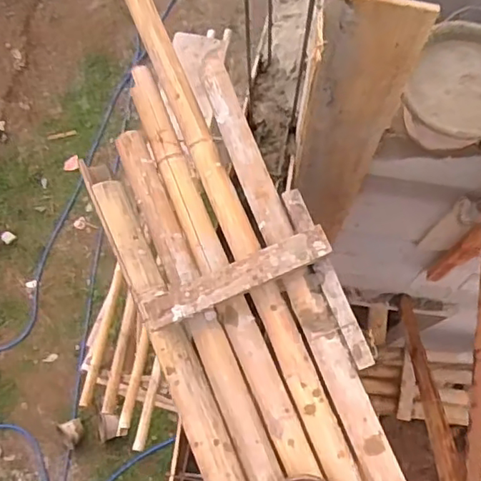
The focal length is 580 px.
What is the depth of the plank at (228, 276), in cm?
106.0
